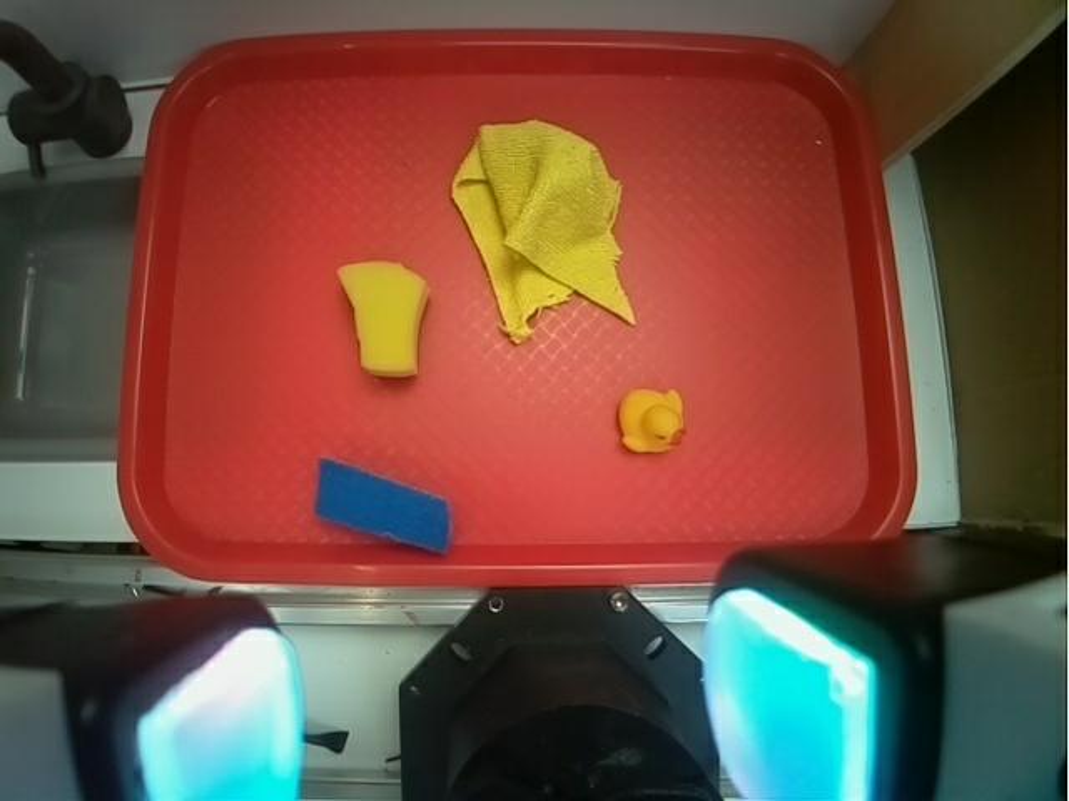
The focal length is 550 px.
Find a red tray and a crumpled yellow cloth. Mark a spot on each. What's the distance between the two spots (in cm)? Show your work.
Red tray: at (182, 301), depth ≈ 29.3 cm
Crumpled yellow cloth: at (543, 217), depth ≈ 26.9 cm
Offset in the image plane ≈ 19.8 cm
Depth offset = 29.3 - 26.9 = 2.4 cm
Straight-line distance = sqrt(offset in the image plane^2 + depth offset^2) = sqrt(19.8^2 + 2.4^2) = 19.9 cm
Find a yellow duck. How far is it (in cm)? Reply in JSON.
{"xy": [650, 423], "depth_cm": 26.6}
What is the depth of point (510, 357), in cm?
29.2
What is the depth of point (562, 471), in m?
0.287
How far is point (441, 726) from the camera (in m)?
0.256
